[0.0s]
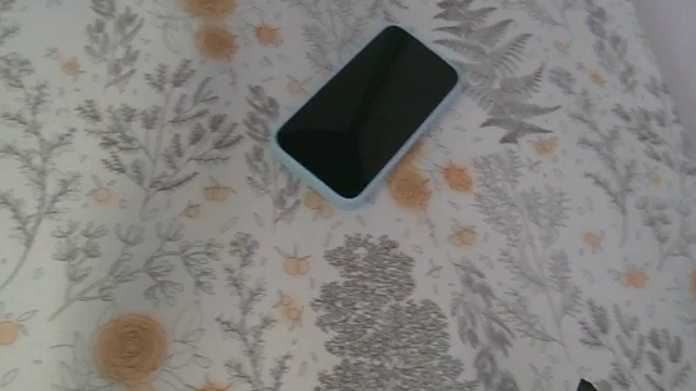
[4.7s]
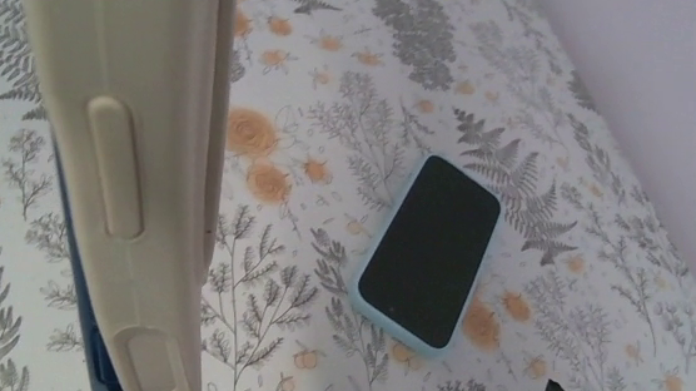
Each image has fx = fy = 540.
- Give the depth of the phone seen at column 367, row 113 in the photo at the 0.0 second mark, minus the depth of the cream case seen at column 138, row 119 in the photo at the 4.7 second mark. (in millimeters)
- 320 millimetres
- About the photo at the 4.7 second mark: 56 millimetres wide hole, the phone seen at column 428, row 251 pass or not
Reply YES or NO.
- NO
